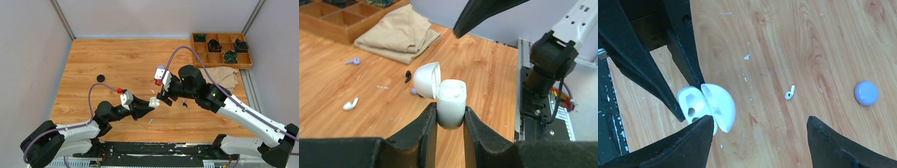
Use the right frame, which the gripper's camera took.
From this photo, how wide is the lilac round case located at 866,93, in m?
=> around 0.050 meters
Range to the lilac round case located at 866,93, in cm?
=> around 43.9 centimeters
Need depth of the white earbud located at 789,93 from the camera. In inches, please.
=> around 16.2 inches
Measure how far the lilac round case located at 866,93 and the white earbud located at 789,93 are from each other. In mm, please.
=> around 160 millimeters
